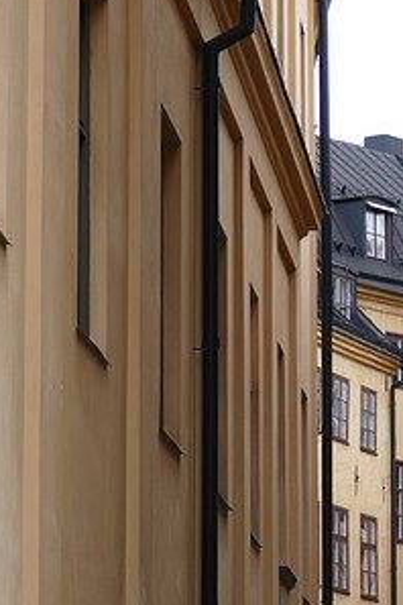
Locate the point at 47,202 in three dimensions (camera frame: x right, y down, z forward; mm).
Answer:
(-680, -441, 12396)

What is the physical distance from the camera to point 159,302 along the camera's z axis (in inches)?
676

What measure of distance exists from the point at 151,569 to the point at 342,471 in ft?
147

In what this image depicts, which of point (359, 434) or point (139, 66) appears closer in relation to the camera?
point (139, 66)

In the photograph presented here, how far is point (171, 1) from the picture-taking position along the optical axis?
18.1 metres

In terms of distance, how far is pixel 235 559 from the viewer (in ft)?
69.6

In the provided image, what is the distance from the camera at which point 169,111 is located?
17.6 meters

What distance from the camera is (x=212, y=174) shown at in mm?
19226

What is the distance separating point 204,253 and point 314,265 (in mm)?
12459

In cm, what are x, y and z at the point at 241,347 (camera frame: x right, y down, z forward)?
(31, 35, 2197)

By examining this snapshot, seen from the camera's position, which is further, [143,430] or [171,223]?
[171,223]

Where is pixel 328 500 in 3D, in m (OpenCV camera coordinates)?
(1.32, 2.05, 28.91)

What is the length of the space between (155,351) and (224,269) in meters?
5.02

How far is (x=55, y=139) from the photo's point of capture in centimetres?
1260

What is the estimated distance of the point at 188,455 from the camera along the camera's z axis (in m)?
18.2

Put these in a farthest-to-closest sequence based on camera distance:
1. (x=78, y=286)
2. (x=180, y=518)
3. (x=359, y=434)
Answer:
(x=359, y=434)
(x=180, y=518)
(x=78, y=286)

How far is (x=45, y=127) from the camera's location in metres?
12.3

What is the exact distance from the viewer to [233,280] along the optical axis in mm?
21891

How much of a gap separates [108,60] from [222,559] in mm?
6305

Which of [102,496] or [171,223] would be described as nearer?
[102,496]

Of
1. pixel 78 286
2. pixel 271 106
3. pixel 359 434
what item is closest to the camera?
pixel 78 286

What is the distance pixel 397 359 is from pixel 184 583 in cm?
4506

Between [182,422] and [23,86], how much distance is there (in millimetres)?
6133
